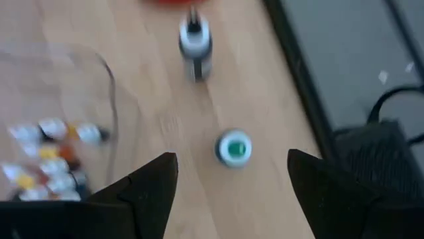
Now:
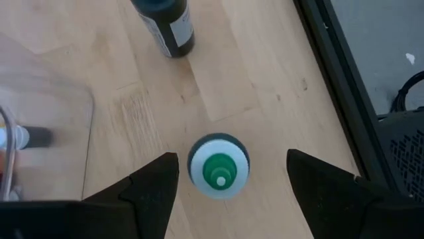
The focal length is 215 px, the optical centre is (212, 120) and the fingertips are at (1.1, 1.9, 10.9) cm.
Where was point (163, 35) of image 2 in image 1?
[195, 67]
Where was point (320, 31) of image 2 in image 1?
[297, 67]
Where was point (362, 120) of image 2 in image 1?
[325, 132]
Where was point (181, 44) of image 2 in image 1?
[203, 73]
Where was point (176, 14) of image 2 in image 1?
[206, 53]
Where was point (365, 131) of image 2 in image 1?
[327, 139]
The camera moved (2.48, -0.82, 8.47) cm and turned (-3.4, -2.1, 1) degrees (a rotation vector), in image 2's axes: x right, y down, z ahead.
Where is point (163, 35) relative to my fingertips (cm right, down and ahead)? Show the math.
In image 1: (195, 67)
Lens distortion: small
Corrected for the turn = (195, 67) rotated by (3.4, 2.1, -1) degrees = (202, 54)
Shift in x = 202 - 163 = 39 px
Pixels from centre = 202 - 212 = -10 px
Depth = (focal length * move right - pixels from centre * move ahead) / shift = (215 * 2.48 - (-10) * 8.47) / 39 = (533.2 - (-84.7)) / 39 = 617.9 / 39 = 15.8 cm
Right of the camera = (x - centre x) * depth / focal length = (163 - 212) * 15.8 / 215 = -3.6 cm
Down from the camera = (y - centre y) * depth / focal length = (35 - 120) * 15.8 / 215 = -6.2 cm
From the fingertips = (right, down, depth) - fingertips = (-3.6, -6.2, 15.8) - (1.1, 1.9, 10.9) = (-4.7, -8.1, 4.9) cm
If I closed now, would that point be between the fingertips? no
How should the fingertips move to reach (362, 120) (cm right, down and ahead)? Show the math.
In image 1: (325, 132)
Lens distortion: small
Corrected for the turn = (325, 132) rotated by (3.4, 2.1, -1) degrees = (335, 117)
Shift in x = 335 - 362 = -27 px
Pixels from centre = 335 - 212 = 123 px
Depth = (focal length * move right - pixels from centre * move ahead) / shift = (215 * 2.48 - 123 * 8.47) / (-27) = (533.2 - 1041.81) / (-27) = -508.61 / (-27) = 18.8 cm
Right of the camera ≈ 13.3 cm
Down from the camera ≈ 0.0 cm
From the fingertips = (right, down, depth) - fingertips = (13.3, 0.0, 18.8) - (1.1, 1.9, 10.9) = (12.2, -1.9, 7.9) cm
If I closed now, would that point be between the fingertips? no
